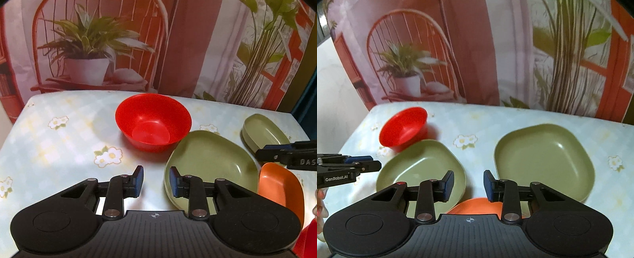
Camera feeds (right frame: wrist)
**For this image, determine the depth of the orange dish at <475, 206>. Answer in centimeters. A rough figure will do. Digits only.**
17

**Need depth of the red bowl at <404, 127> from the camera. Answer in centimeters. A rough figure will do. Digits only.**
33

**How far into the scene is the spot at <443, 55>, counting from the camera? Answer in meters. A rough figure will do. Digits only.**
0.37

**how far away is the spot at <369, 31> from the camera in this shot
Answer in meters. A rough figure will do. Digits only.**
0.35

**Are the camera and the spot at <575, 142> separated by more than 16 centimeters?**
Yes.

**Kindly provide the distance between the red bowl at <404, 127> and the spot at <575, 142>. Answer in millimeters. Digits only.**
351

